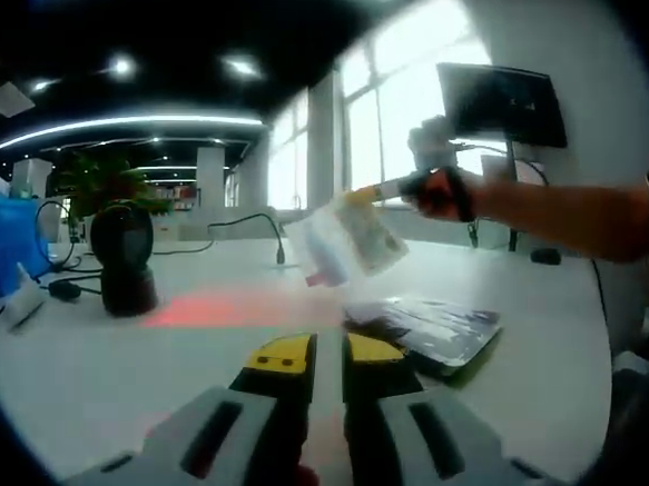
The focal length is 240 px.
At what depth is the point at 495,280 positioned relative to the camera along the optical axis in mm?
371

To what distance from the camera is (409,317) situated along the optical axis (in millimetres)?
239

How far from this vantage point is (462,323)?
207mm

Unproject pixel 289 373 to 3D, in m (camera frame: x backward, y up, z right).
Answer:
(-0.081, -0.051, -0.013)

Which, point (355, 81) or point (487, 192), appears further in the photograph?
point (355, 81)

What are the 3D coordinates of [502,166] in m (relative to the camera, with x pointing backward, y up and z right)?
(-0.768, 0.325, 0.777)

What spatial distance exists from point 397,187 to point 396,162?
1.676 m

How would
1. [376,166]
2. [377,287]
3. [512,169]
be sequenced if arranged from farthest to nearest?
[376,166] → [512,169] → [377,287]

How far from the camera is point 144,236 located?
0.238m

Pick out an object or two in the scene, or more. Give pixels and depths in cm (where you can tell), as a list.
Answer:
- cable (281, 256)
- packet (347, 240): 36.9 cm
- black scanner (123, 259): 19.9 cm

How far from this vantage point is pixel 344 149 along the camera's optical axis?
2.381 meters

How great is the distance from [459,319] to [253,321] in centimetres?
23.7

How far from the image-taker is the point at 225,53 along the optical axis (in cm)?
193.3

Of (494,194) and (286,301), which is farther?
(286,301)

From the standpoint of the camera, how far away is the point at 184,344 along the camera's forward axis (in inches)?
7.67

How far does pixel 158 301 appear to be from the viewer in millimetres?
285

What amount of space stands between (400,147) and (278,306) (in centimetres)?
180.1

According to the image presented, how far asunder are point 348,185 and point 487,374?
2.373 metres
